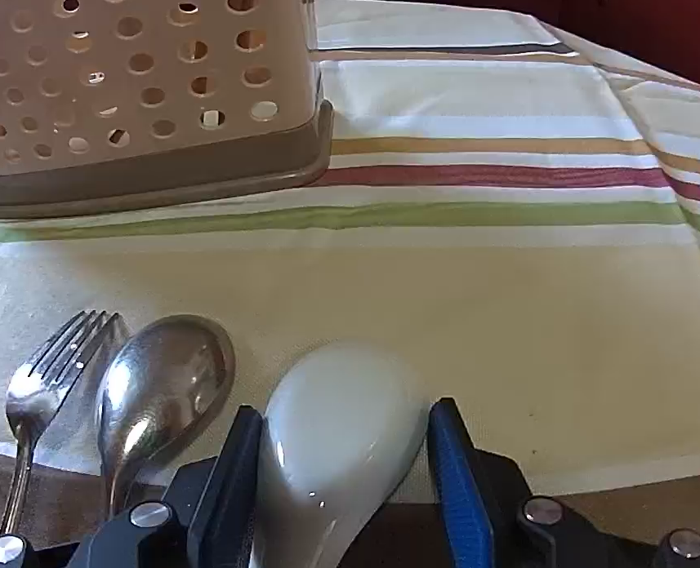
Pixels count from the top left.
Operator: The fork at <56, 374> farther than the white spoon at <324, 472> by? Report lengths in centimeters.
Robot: 3.1
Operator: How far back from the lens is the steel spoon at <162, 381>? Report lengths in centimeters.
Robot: 12.9
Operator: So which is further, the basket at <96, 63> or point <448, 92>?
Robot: point <448, 92>
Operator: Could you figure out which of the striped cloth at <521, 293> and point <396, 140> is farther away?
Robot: point <396, 140>
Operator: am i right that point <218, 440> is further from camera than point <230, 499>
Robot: yes
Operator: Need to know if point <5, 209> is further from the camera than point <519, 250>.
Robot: yes
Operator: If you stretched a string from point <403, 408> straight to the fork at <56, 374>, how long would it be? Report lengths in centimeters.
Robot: 10.5
